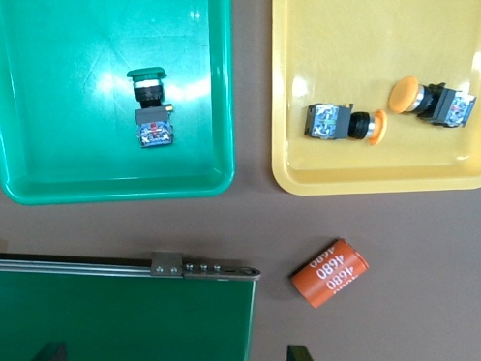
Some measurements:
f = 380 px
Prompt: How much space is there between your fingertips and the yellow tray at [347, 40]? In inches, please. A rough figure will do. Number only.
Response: 15

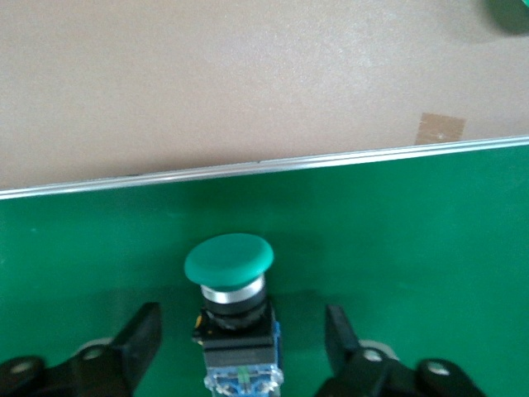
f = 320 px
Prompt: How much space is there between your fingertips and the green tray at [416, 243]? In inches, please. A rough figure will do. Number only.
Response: 4

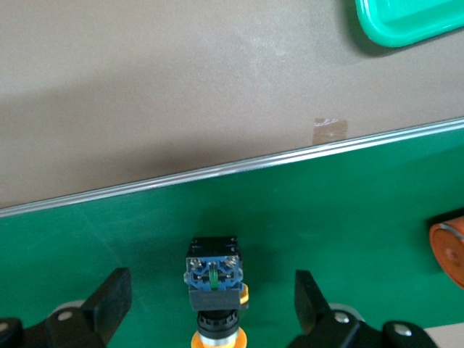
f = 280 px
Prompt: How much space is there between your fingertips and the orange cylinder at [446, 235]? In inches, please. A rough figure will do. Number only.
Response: 6

